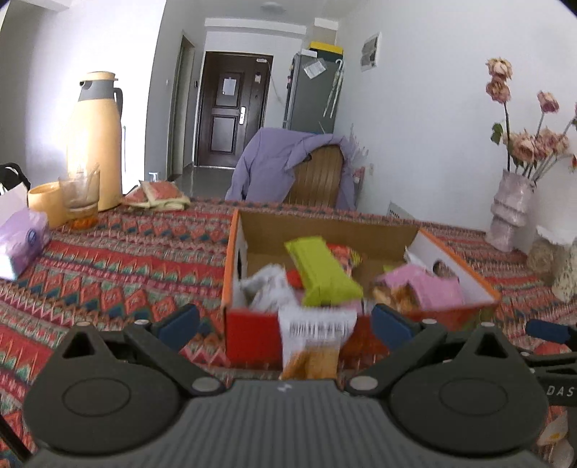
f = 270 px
**Which is the more faraway one, the surface at x=252, y=108 or the surface at x=268, y=291? Answer in a sentence.**
Between the surface at x=252, y=108 and the surface at x=268, y=291, the greater distance from the camera belongs to the surface at x=252, y=108.

**Which is the more faraway one, the surface at x=250, y=247 or the surface at x=342, y=179? Answer in a sentence.**
Between the surface at x=250, y=247 and the surface at x=342, y=179, the greater distance from the camera belongs to the surface at x=342, y=179.

**Which is the more faraway one, the surface at x=278, y=132 or the surface at x=161, y=295? Answer in a sentence.**
Between the surface at x=278, y=132 and the surface at x=161, y=295, the greater distance from the camera belongs to the surface at x=278, y=132.

**How far is the surface at x=207, y=356 from where the picture was taken (inches)? Answer in a sentence.**
Looking through the camera, the surface at x=207, y=356 is about 9.0 in away.

**How long would a straight line from the surface at x=252, y=108 to the surface at x=342, y=179 be (inches)? Answer in a sentence.**
Measured point to point, the surface at x=252, y=108 and the surface at x=342, y=179 are 146.6 in apart.

